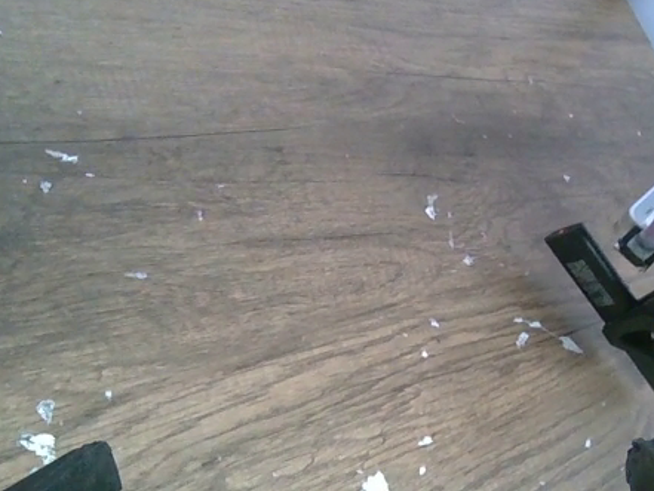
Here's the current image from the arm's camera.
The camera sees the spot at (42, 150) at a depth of 29.6 centimetres.
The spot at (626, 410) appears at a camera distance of 42.1 centimetres.
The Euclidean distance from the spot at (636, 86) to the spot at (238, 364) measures 60.7 centimetres.
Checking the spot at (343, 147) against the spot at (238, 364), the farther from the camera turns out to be the spot at (343, 147).
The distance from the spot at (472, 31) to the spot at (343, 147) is 23.0 centimetres.
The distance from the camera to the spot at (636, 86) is 66.6 centimetres.
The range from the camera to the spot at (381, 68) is 45.0 centimetres.
